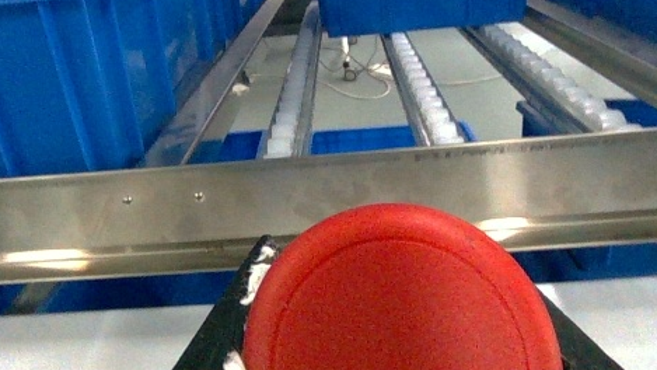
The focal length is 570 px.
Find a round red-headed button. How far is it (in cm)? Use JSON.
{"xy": [404, 331], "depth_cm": 6.7}
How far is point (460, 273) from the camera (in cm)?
7.0
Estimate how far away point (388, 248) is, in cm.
6.8
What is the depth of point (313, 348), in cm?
6.8
